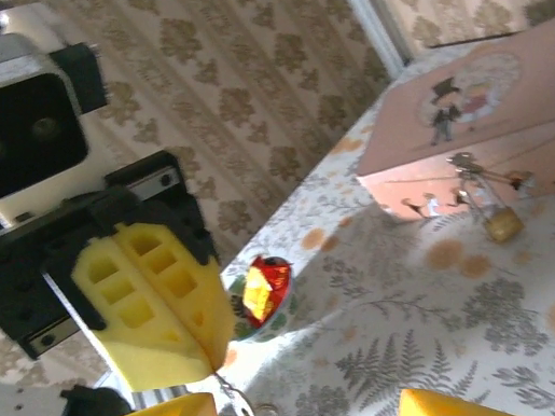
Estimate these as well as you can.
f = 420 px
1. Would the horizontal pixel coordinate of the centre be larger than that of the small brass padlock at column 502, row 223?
no
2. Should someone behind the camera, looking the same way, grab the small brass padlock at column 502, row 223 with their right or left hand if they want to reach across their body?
left
